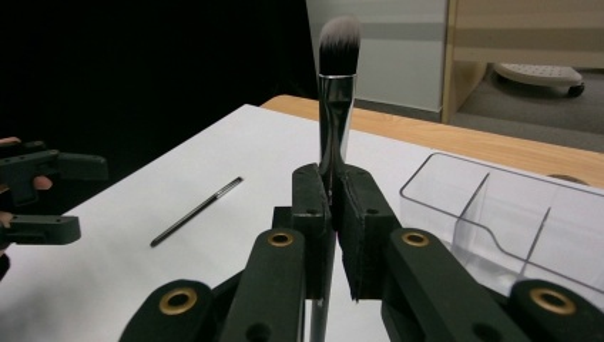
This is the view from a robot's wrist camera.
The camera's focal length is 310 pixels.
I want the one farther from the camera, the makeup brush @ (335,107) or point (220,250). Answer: point (220,250)
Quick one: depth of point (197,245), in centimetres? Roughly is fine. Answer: ~37 centimetres
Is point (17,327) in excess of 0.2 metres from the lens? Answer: yes
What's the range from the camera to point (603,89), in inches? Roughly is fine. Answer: ~58 inches
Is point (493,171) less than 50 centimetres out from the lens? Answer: yes
